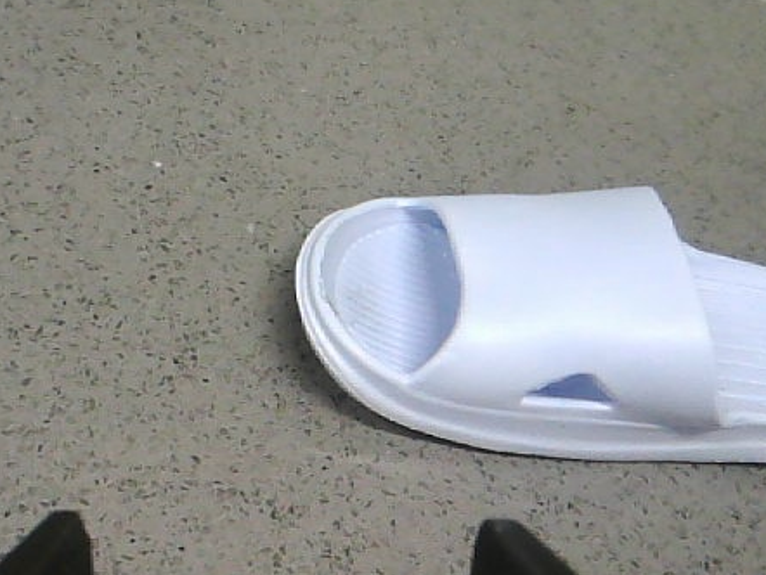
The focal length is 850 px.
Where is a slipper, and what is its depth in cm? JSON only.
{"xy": [551, 324], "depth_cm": 26.8}
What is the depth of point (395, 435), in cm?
28.4
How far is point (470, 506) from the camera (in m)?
0.28
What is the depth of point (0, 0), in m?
0.35
